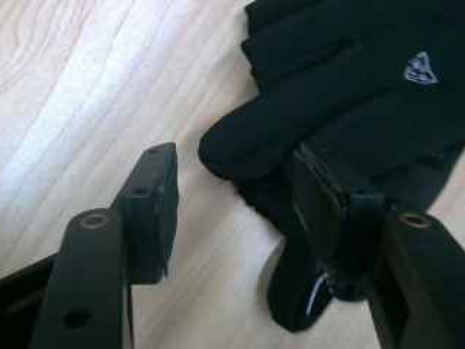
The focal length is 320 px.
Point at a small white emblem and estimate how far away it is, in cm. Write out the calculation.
Pixel: (419, 74)
Endpoints: (413, 58), (423, 83)
Size in pixels = sqrt((423 - 413)^2 + (83 - 58)^2) = 27 px
Real size: about 1.2 cm
Depth = focal length * real size / size in pixels = 320 * 1.2 / 27 = 14.2 cm
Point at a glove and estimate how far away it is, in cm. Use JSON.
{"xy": [387, 76], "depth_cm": 13.7}
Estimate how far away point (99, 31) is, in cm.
14.9
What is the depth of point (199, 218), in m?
0.145
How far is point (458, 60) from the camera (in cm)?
14.2
